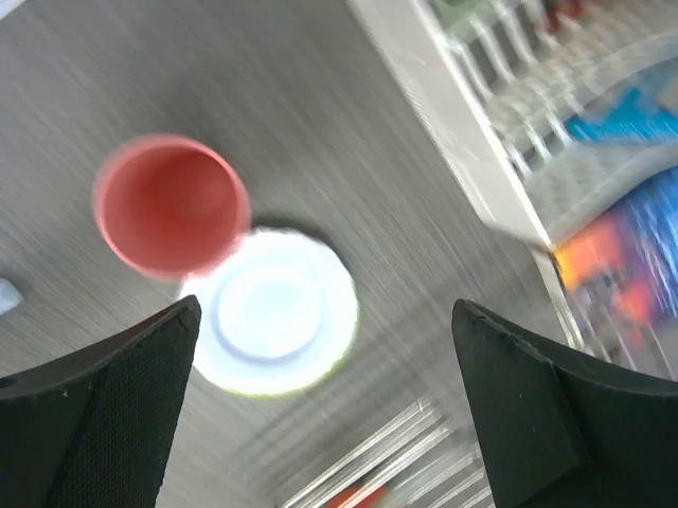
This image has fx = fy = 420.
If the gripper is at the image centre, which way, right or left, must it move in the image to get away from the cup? right
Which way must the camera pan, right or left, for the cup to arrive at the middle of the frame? left
